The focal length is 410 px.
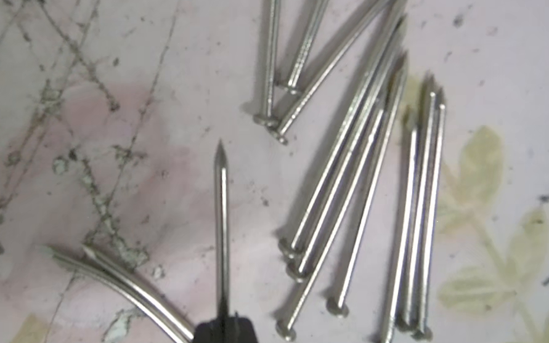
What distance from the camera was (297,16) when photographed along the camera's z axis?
0.104 meters

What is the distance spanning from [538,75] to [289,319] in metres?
0.097

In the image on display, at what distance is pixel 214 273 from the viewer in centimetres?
12.7

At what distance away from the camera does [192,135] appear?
11.0cm

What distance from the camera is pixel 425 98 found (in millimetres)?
120

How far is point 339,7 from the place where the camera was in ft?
0.345

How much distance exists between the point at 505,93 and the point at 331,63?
53mm

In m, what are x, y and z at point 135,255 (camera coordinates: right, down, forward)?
(-0.041, 0.022, 0.120)

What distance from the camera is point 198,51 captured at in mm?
102

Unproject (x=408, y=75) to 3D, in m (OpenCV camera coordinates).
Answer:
(0.036, -0.025, 0.117)

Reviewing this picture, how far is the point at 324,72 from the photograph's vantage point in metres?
0.108

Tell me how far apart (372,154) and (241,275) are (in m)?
0.051

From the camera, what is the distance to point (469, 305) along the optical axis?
15.1 cm

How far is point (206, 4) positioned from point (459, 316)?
124 mm

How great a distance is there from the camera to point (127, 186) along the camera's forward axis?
0.112 m

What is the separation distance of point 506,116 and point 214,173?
3.34 inches

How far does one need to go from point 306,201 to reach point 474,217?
0.054 meters

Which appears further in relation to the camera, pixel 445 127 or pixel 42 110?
pixel 445 127

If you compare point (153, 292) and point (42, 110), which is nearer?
point (42, 110)

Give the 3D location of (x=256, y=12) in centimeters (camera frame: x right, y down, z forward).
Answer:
(-0.5, -3.8, 10.1)
